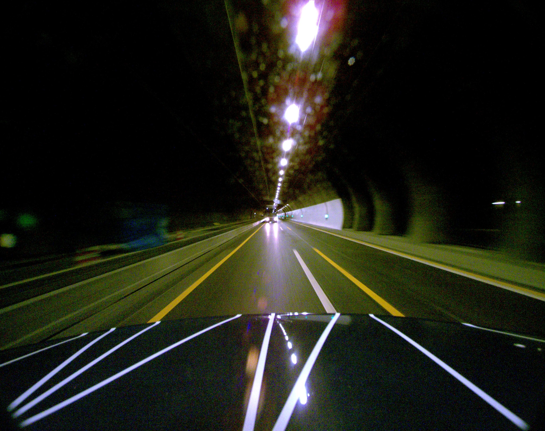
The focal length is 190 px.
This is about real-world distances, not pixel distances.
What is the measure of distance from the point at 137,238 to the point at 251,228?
15.1 m

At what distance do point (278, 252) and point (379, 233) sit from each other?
694cm

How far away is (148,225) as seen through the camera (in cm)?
998

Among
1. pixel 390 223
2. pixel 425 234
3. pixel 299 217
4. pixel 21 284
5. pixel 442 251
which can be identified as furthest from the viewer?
pixel 299 217

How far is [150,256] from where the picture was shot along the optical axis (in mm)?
8443

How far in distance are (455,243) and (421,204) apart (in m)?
1.98

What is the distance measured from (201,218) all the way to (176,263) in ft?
74.3

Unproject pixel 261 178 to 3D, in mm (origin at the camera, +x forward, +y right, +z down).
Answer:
(24132, -1539, -4940)

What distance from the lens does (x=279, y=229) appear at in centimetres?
2287

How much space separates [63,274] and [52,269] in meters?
1.35

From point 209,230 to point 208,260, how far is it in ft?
51.8

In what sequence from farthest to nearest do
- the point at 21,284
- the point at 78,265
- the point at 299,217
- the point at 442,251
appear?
the point at 299,217 > the point at 442,251 > the point at 78,265 > the point at 21,284

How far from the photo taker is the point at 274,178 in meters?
32.3

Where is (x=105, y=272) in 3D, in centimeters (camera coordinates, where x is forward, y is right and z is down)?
(608, -535, 173)

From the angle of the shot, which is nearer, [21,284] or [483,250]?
[21,284]

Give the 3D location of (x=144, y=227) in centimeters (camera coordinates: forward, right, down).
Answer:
(972, -653, 51)

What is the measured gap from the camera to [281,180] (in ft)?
108

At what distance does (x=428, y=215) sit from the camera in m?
8.06

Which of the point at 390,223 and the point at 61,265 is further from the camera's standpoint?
the point at 390,223

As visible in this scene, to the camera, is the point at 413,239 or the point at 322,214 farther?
the point at 322,214

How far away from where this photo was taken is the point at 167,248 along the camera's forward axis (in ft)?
33.9

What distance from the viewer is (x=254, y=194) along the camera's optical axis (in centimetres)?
5429

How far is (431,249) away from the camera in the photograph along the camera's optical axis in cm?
770
